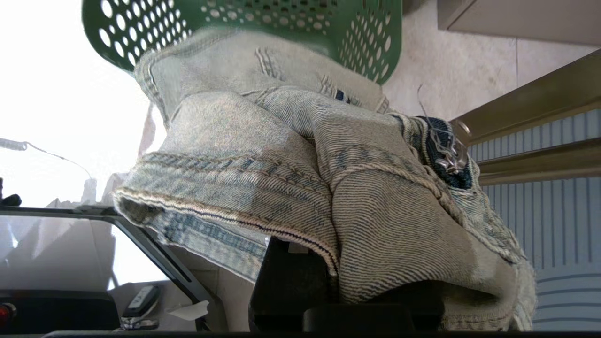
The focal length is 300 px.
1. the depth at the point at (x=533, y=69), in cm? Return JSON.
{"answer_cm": 71.6}
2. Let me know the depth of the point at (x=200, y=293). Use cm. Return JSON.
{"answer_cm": 41.6}
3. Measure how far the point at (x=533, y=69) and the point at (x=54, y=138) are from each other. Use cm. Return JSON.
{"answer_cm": 106.7}
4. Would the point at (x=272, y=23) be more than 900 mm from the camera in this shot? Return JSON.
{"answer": false}
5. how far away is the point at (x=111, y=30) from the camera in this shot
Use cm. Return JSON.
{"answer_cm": 38.1}
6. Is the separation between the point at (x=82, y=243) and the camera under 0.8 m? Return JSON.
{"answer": true}
